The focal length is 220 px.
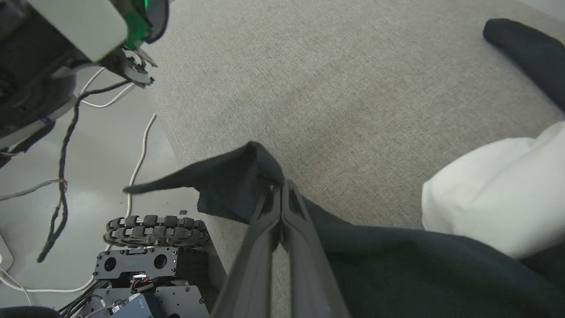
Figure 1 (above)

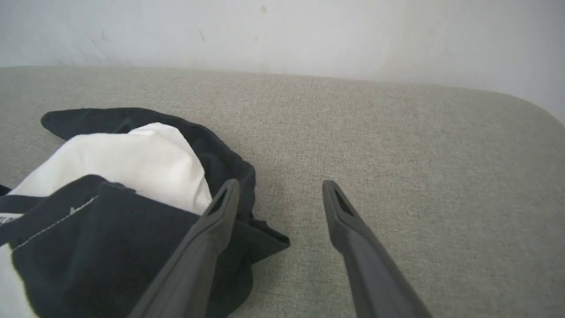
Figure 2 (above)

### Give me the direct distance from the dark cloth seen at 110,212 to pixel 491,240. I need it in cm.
26.9

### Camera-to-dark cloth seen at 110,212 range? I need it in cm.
12.1

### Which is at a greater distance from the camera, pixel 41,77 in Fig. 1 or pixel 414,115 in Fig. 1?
pixel 414,115 in Fig. 1

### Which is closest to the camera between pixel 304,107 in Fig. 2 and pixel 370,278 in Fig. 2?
pixel 370,278 in Fig. 2

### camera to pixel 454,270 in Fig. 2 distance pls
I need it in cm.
15.3

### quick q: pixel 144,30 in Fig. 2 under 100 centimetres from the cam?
Yep

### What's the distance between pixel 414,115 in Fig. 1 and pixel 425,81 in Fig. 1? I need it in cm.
3.6

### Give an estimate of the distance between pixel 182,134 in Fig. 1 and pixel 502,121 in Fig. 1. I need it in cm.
29.1

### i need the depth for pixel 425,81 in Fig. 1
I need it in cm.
18.5

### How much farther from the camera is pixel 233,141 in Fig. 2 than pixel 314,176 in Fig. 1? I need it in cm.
4.6

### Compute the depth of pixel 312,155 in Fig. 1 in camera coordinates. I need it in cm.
18.6

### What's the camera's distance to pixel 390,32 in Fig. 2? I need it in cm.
34.0

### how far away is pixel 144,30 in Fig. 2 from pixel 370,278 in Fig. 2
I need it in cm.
53.7

